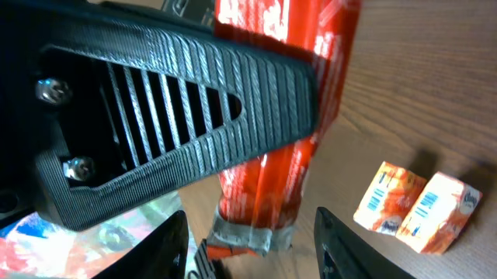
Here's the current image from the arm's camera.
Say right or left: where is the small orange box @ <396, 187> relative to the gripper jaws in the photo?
right
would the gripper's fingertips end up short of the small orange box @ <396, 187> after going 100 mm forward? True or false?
True.
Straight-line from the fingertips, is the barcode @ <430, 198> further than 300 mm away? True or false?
False.
